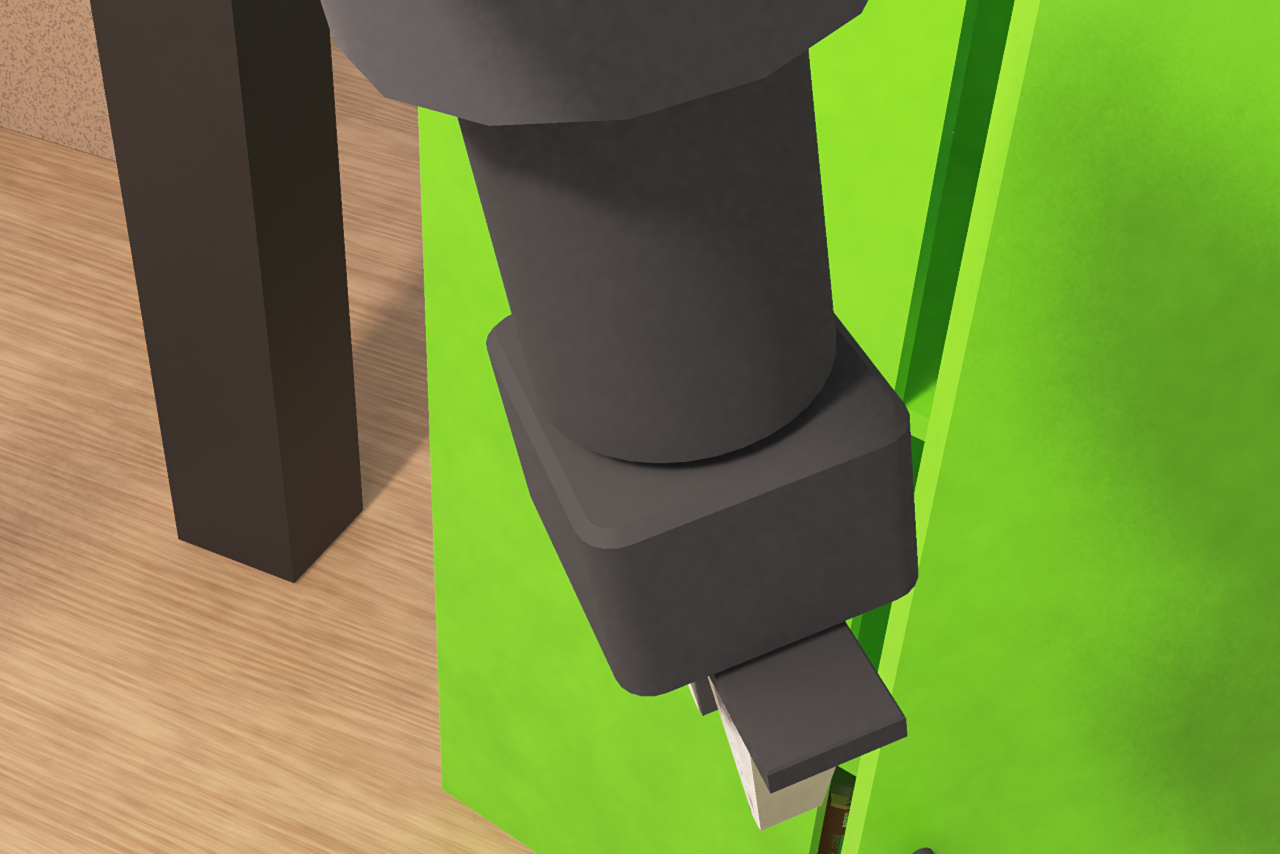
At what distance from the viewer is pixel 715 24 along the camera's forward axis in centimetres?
17.9

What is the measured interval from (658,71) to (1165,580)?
46.5cm

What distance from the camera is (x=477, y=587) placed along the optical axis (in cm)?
121.9

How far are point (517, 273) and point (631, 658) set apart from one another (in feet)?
0.218

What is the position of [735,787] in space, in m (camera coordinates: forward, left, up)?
(1.138, -0.067, -0.254)

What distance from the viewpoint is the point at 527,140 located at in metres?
0.205

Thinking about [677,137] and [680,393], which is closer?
[677,137]

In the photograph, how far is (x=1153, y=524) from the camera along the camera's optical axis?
22.56 inches

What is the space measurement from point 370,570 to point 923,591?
1.119 metres

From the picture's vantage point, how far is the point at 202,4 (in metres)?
1.238

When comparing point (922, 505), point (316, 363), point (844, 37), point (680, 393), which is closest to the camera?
point (680, 393)

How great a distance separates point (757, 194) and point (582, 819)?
1126 mm

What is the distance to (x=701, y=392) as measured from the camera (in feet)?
0.758

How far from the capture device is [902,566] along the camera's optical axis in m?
0.263

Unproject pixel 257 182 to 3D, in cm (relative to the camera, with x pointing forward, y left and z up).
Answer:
(132.8, 31.4, 20.1)

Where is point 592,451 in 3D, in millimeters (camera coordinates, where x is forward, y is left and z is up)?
(249, 7, -4)

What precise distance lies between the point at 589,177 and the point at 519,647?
3.413ft

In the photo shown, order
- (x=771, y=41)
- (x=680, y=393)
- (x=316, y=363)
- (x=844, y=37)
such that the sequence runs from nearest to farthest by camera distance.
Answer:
(x=771, y=41) < (x=680, y=393) < (x=844, y=37) < (x=316, y=363)

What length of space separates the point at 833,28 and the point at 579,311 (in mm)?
55

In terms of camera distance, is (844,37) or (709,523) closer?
(709,523)

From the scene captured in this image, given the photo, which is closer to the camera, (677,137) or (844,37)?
(677,137)

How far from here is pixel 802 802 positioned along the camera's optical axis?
1.030 feet

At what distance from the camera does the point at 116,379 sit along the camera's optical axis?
1848mm
